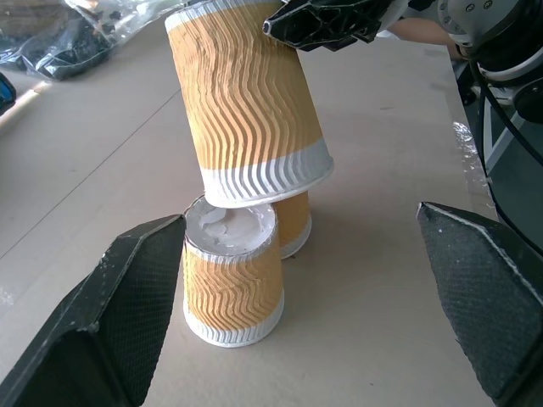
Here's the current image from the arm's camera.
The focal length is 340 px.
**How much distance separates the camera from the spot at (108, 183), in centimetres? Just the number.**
32.1

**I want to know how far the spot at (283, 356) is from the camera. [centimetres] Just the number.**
21.2

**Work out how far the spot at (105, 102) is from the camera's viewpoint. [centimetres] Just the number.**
43.1

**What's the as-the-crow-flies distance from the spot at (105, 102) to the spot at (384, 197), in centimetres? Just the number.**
36.5

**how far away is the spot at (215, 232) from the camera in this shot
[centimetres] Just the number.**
17.9

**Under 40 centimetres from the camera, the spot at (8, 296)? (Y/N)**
Y

